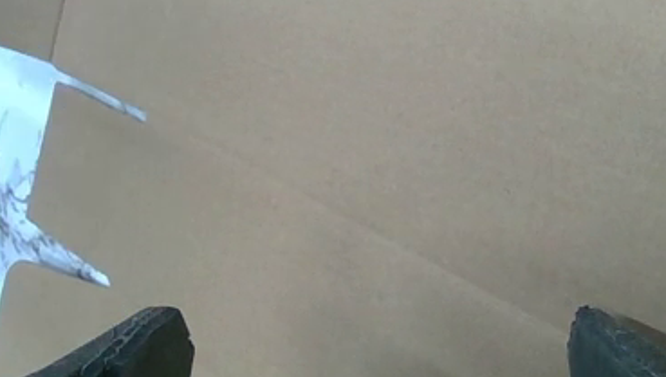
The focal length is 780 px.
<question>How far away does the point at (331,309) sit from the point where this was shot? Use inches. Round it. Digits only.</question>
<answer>8</answer>
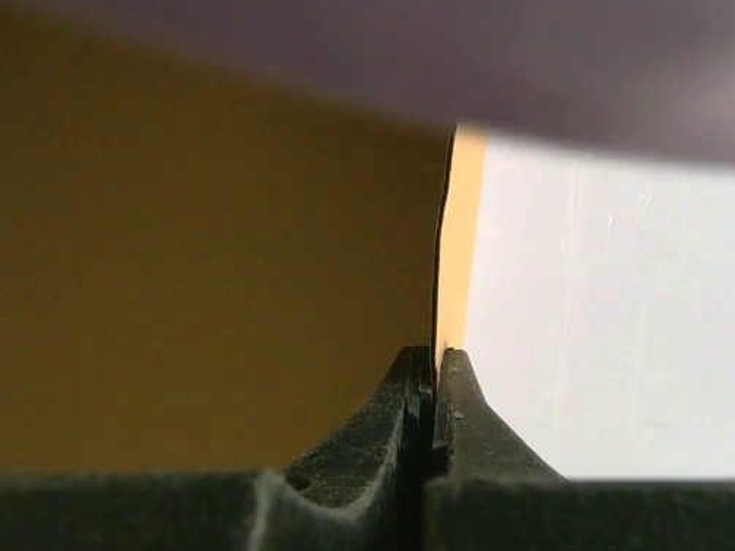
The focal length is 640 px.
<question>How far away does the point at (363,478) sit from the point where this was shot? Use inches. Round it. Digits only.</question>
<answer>3</answer>
